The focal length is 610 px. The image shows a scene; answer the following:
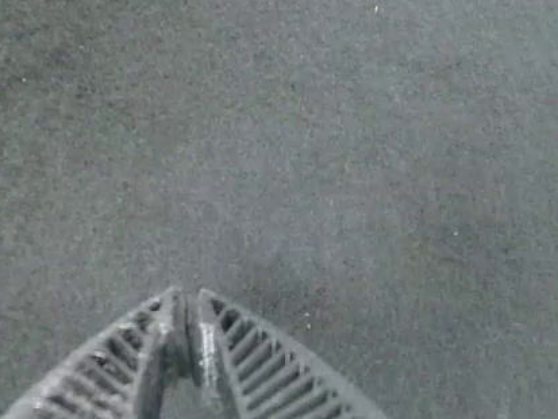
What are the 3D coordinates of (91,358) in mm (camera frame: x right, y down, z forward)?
(-34, 27, 107)

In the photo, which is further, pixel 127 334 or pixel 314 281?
pixel 314 281

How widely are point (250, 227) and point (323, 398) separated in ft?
0.301

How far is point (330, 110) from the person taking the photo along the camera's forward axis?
0.688 feet

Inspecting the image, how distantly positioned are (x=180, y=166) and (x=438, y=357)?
99 millimetres

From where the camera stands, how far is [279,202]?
0.193 metres

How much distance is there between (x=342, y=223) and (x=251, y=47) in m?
0.069

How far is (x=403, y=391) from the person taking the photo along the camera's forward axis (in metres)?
0.181

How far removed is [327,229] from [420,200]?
35 millimetres

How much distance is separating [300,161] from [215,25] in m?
0.057

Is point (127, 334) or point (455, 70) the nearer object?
point (127, 334)

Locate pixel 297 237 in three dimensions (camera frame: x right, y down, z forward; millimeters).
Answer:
(6, 9, 191)

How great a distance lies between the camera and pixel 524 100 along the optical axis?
9.07 inches

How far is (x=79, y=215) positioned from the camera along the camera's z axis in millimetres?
177

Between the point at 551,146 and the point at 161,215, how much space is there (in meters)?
0.143

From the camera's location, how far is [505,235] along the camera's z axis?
208 millimetres

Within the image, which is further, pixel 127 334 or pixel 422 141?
pixel 422 141

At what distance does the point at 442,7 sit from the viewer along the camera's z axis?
238 mm

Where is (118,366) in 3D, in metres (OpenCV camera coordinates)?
(-0.029, 0.028, 0.107)

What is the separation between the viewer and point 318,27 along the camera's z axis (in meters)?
0.221

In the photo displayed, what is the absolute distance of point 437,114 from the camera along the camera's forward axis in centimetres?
21.9
